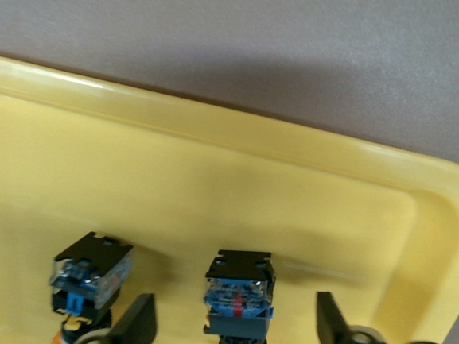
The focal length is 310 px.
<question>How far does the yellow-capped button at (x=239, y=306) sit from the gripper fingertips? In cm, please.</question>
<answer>Around 0.3 centimetres, I'd say.</answer>
